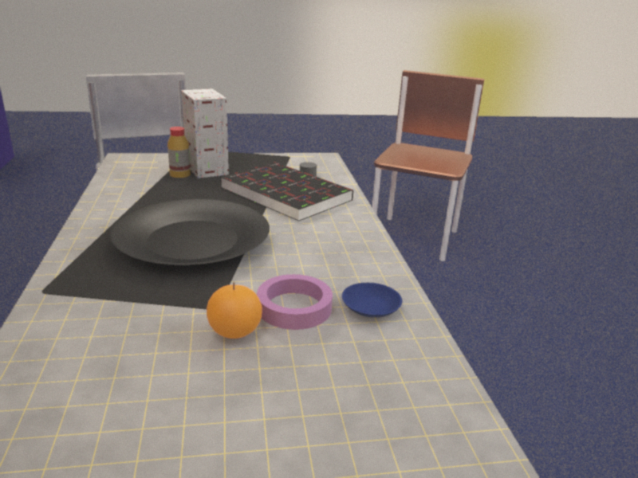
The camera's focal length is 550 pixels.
How far do you reckon the plate near (190,231) is from the box near (206,131) in cm? Answer in JSON. -> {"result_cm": 30}
Which object lies further away from the lens, the bowl near (372,299) or the book near (287,190)? Answer in JSON. -> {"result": "book"}
Now find how far the bowl near (372,299) is from the book near (287,190). Answer in cm. Answer in JSON. -> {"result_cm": 38}
what's the real distance the surface at (29,442) to the surface at (173,205)
Answer in cm. Answer in JSON. -> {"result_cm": 54}
